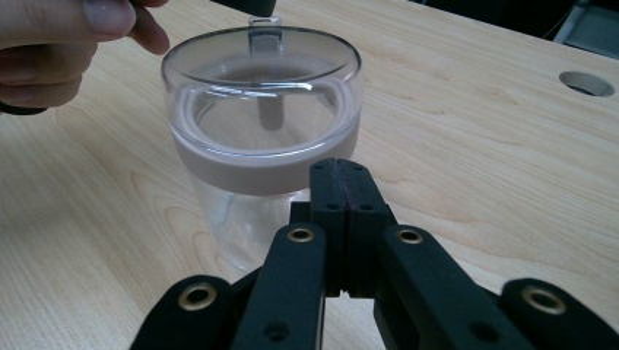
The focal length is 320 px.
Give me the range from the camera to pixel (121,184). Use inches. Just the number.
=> 8.6
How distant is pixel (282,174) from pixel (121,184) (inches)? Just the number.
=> 6.4
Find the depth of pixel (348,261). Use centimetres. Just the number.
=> 8.2
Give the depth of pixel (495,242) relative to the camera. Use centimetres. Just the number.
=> 19.4
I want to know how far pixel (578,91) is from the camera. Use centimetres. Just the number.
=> 31.7
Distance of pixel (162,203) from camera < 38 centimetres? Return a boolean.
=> true
